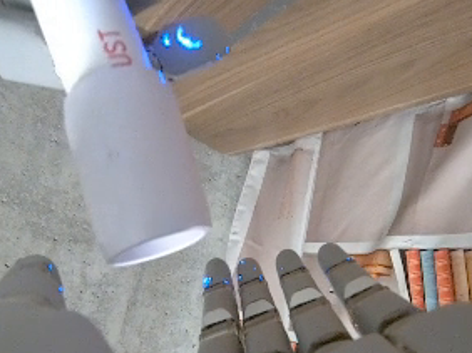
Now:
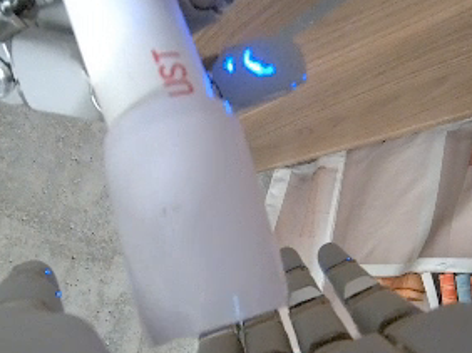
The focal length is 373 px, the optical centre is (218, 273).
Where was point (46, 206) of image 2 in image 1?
[26, 188]
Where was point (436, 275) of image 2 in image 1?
[403, 251]
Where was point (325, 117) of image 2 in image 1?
[301, 100]
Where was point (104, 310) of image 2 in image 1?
[87, 291]
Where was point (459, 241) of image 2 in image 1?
[424, 219]
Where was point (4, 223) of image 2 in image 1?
out of view
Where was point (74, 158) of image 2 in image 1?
[53, 139]
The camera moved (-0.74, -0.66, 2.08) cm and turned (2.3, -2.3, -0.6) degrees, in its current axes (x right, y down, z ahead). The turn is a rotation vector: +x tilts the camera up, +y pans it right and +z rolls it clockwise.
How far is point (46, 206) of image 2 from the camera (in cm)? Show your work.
Same point in image 1: (26, 188)
Lens distortion: small, but non-square pixels can throw off triangulation
Depth by eye ≈ 69.2 cm
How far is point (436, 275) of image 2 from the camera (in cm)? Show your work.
Same point in image 1: (403, 251)
Lens distortion: small
With the camera's turn undone = (403, 251) rotated by (-2.3, 2.3, 0.6) degrees = (422, 268)
Parallax in x = 422 - 436 = -14 px
Pixels from centre = 422 - 218 = 204 px
Depth = (focal length * move right - pixels from centre * move ahead) / parallax = (373 * (-0.74) - 204 * 2.08) / (-14) = (-276.02 - 424.32) / (-14) = -700.34 / (-14) = 50.0 cm
